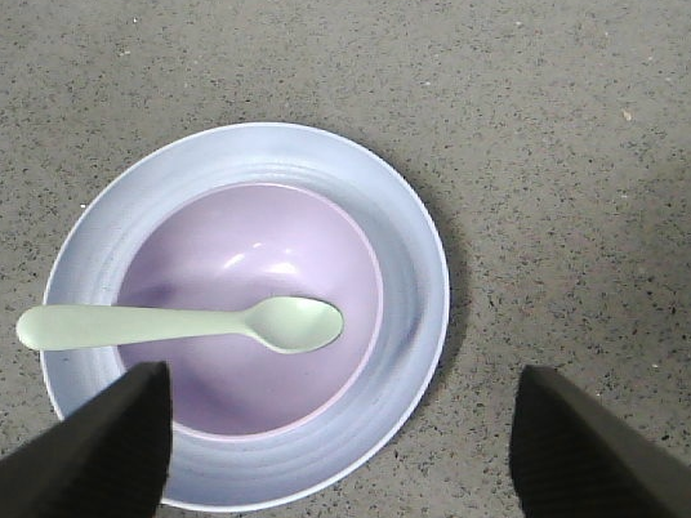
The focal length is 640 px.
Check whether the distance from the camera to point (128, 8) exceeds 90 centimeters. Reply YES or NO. NO
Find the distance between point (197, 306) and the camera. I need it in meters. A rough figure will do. 0.35 meters
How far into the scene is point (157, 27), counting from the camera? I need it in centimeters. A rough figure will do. 48 centimeters
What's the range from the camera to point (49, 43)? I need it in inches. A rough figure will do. 19 inches
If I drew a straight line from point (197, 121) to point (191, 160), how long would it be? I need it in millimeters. 56 millimeters
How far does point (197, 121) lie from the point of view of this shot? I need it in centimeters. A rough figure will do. 43 centimeters
